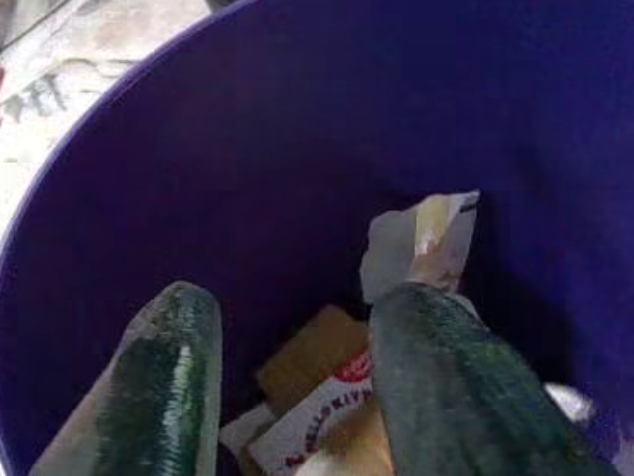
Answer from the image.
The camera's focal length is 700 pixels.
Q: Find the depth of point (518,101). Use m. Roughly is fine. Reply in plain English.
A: The depth of point (518,101) is 0.33 meters.
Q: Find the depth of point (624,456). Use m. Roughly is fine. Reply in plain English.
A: The depth of point (624,456) is 0.33 meters.
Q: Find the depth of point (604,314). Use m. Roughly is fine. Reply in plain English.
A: The depth of point (604,314) is 0.36 meters.
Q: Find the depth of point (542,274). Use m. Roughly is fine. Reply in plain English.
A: The depth of point (542,274) is 0.39 meters.
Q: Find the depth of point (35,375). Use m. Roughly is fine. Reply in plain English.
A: The depth of point (35,375) is 0.27 meters.
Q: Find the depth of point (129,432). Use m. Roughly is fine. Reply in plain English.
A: The depth of point (129,432) is 0.06 meters.
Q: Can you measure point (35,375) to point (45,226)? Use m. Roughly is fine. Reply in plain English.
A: The distance of point (35,375) from point (45,226) is about 0.07 meters.
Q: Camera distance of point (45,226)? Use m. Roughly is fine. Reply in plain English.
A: The camera is separated from point (45,226) by 0.29 meters.
